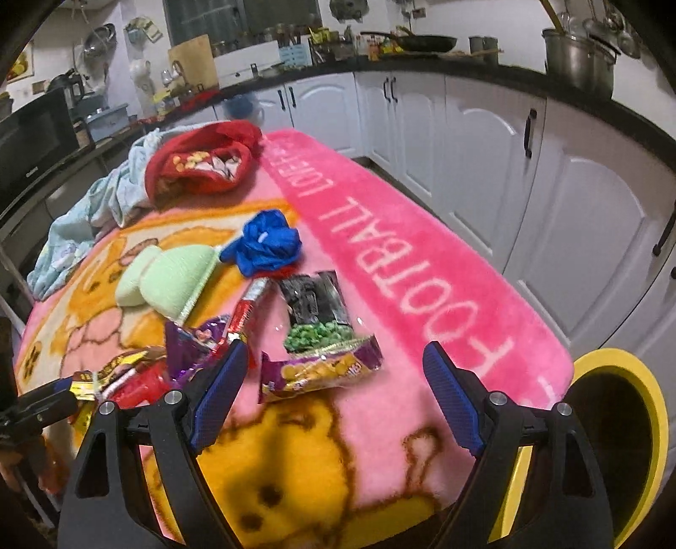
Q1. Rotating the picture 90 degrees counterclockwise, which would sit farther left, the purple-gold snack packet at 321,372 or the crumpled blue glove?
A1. The crumpled blue glove

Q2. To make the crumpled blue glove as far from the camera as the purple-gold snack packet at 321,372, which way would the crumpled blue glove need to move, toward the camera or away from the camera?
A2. Toward the camera

